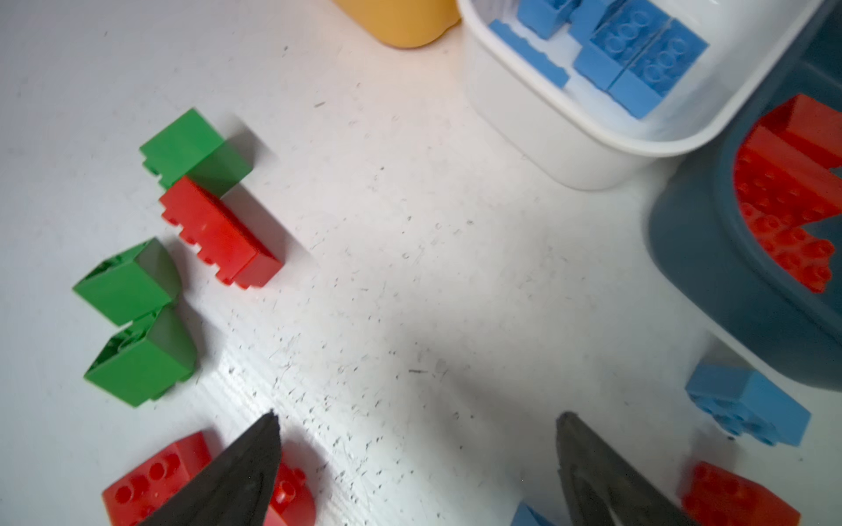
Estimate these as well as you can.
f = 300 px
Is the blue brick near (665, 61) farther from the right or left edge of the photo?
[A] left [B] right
[A]
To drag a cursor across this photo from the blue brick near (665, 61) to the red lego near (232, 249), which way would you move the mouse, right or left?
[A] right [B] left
[B]
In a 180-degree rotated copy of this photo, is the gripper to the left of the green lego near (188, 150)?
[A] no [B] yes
[B]
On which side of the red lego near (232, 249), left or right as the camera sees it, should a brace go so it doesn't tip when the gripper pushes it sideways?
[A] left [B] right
[A]
